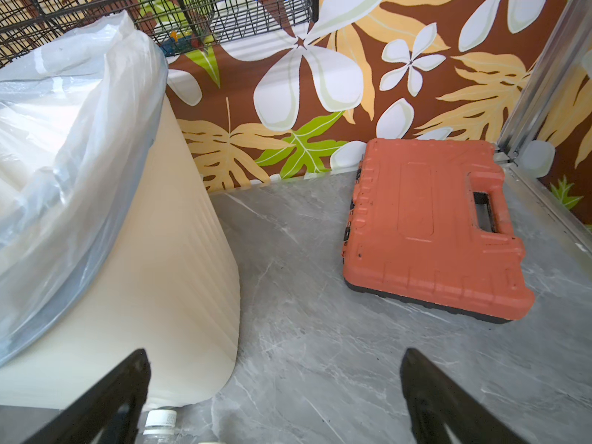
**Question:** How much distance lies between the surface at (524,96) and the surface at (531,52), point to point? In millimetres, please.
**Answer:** 66 millimetres.

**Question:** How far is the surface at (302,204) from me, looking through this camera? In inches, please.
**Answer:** 18.6 inches.

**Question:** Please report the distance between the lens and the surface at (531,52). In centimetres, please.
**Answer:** 42.3 centimetres.

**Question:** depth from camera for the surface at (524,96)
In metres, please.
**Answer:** 0.466 metres.

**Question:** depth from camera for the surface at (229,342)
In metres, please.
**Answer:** 0.289 metres.

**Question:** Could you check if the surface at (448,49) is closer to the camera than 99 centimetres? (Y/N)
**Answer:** Y.

